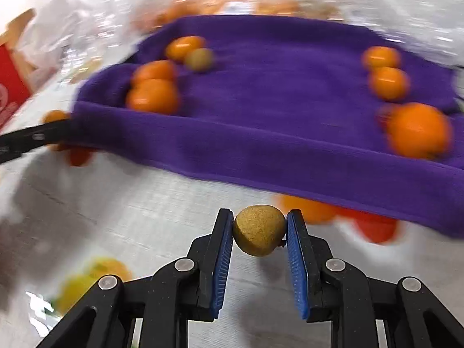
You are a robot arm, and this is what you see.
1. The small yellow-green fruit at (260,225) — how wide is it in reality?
2.5 cm
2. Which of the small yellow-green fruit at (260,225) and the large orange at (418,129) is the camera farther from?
the large orange
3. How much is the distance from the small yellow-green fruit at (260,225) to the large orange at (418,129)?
11.3 cm
